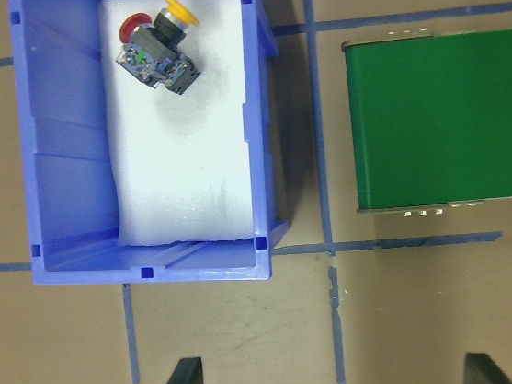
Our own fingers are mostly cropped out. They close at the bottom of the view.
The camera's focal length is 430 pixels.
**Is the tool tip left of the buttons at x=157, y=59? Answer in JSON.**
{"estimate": false}

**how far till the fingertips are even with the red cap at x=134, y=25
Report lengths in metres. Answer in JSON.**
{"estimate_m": 0.274}

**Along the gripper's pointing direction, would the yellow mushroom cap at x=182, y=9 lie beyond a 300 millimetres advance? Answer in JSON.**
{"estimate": false}

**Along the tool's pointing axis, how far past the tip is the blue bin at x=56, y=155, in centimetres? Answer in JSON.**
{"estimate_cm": 22.3}

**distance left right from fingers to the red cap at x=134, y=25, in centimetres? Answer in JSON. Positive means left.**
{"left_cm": 17.1}

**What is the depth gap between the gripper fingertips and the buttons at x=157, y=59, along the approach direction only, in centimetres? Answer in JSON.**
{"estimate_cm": 24.2}

